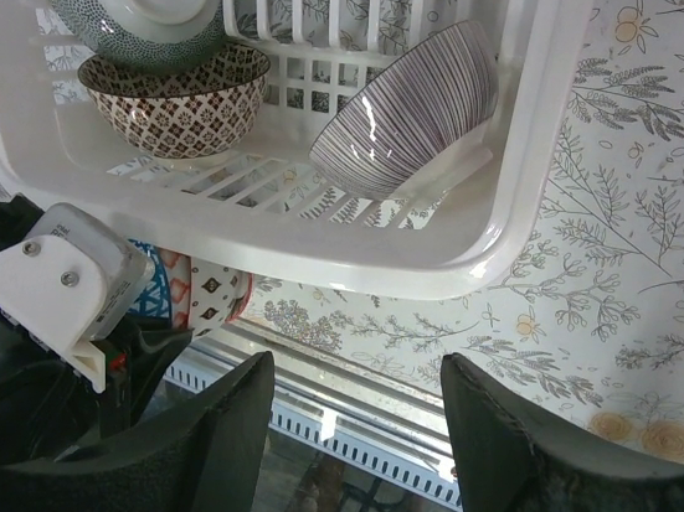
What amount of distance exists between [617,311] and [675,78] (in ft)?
0.50

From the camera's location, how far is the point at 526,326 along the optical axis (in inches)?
14.21

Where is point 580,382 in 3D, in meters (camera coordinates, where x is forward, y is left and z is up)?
(0.360, -0.182, -0.097)

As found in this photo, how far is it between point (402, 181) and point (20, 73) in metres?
0.24

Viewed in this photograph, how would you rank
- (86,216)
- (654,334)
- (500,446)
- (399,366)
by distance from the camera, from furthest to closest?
(399,366) > (654,334) > (86,216) > (500,446)

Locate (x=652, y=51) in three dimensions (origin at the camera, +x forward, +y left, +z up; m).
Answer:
(0.266, -0.172, 0.114)

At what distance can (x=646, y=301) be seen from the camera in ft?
1.04

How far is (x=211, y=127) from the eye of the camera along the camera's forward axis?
29.3cm

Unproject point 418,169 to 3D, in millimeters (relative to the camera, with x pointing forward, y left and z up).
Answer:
(236, -37, 42)

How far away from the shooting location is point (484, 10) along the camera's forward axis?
29.3cm

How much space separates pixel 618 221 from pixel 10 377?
347 millimetres

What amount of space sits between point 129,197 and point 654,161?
1.031ft

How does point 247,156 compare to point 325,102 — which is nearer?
point 325,102

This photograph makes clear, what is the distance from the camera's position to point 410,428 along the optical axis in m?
0.45

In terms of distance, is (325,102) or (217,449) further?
(325,102)

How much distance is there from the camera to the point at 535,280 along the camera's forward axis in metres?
0.34

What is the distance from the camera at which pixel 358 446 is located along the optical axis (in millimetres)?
488

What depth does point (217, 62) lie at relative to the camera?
0.35 metres

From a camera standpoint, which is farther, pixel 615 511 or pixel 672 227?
pixel 672 227

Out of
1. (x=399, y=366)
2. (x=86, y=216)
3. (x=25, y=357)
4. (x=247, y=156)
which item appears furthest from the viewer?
(x=399, y=366)

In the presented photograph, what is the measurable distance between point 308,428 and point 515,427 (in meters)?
0.46

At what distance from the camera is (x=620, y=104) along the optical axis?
28.2 centimetres

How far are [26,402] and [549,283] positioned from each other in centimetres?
31.8
